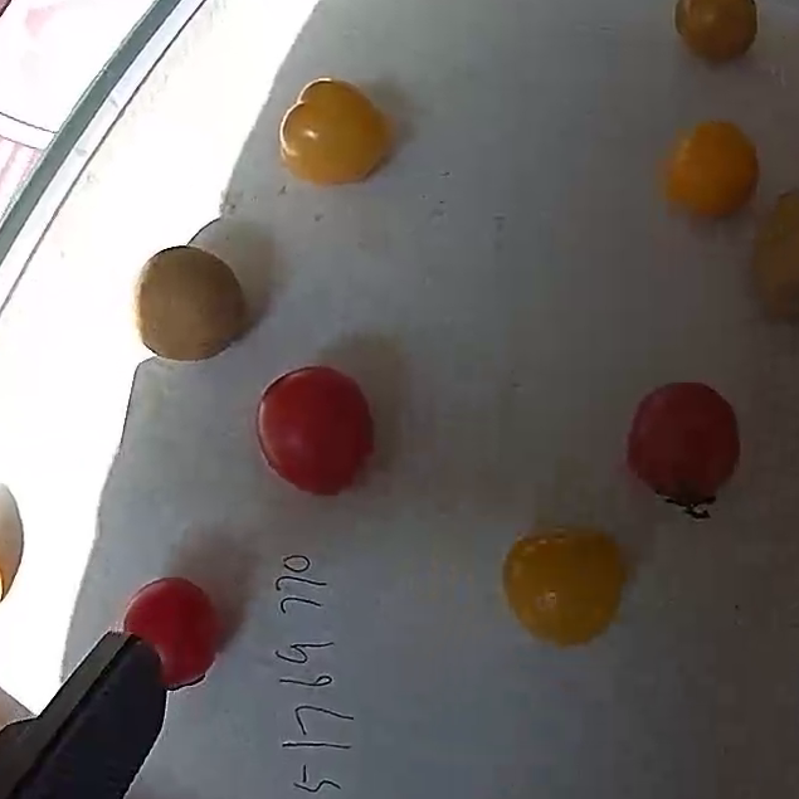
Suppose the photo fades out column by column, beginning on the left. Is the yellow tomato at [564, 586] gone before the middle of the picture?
no

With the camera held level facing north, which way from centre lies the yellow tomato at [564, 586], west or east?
east

